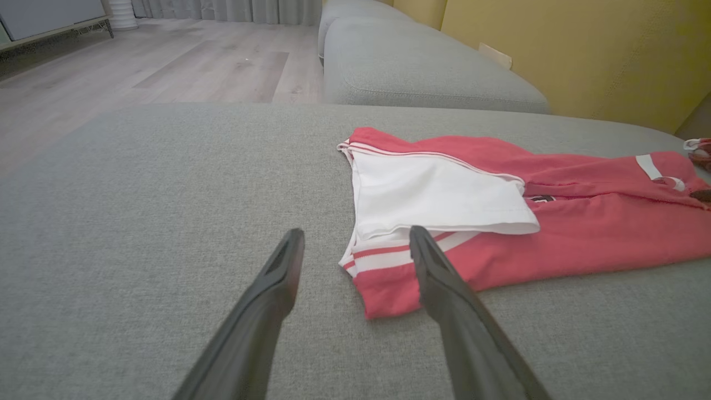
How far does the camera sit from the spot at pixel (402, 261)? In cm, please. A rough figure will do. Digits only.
17

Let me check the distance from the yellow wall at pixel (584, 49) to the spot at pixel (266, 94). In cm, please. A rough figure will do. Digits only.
132

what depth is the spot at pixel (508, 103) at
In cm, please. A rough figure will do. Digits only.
64

